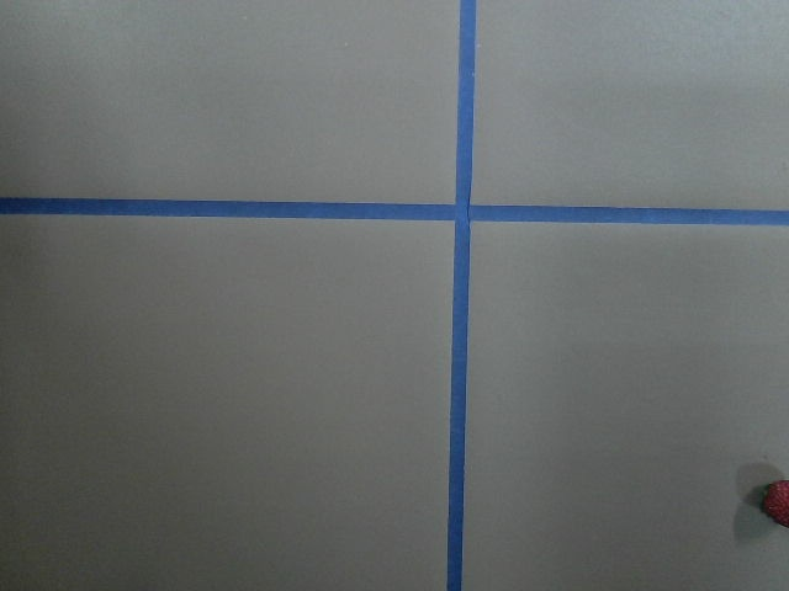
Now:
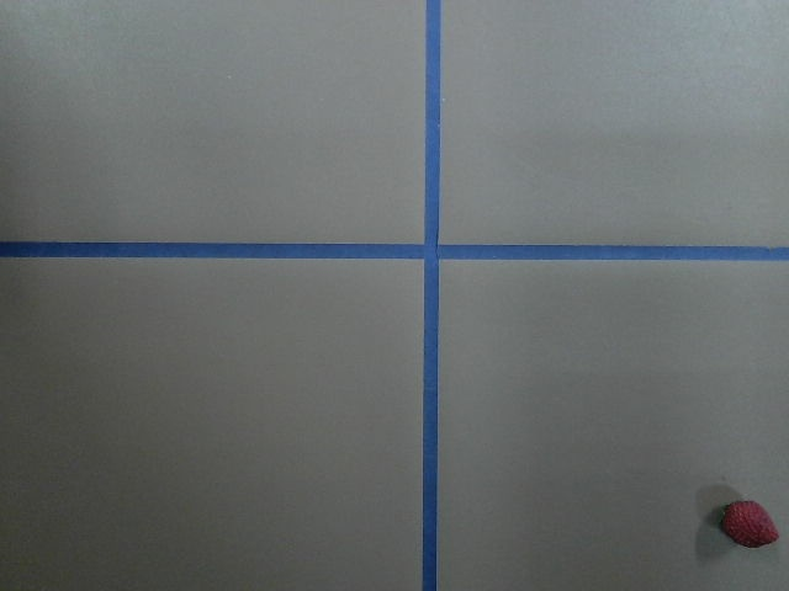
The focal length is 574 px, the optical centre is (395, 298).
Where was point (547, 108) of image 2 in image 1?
[592, 57]
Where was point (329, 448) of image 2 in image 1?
[351, 421]
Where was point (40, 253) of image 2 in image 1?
[41, 209]
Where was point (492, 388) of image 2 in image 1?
[524, 359]
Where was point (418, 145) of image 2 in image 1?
[450, 96]
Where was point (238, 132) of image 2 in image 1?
[255, 79]
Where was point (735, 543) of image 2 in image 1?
[776, 523]
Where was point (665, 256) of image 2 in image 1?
[713, 220]
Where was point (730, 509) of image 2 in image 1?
[773, 488]
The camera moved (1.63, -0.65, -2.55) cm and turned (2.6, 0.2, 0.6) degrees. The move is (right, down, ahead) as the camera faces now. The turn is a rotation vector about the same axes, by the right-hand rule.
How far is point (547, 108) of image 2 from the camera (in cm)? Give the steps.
Match in image 1: (592, 57)
Lens distortion: small
Corrected for the turn = (592, 57) rotated by (-2.6, -0.2, -0.6) degrees = (584, 85)
Parallax in x = 584 - 547 = 37 px
Pixels from centre = 584 - 395 = 189 px
Depth = (focal length * move right - pixels from centre * move ahead) / parallax = (574 * 1.63 - 189 * (-2.55)) / 37 = (935.62 - (-481.95)) / 37 = 1417.57 / 37 = 38.3 cm
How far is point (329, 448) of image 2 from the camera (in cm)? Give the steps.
Match in image 1: (351, 421)
Lens distortion: small
Corrected for the turn = (351, 421) rotated by (-2.6, -0.2, -0.6) degrees = (350, 449)
Parallax in x = 350 - 329 = 21 px
Pixels from centre = 350 - 395 = -45 px
Depth = (focal length * move right - pixels from centre * move ahead) / parallax = (574 * 1.63 - (-45) * (-2.55)) / 21 = (935.62 - 114.75) / 21 = 820.87 / 21 = 39.1 cm
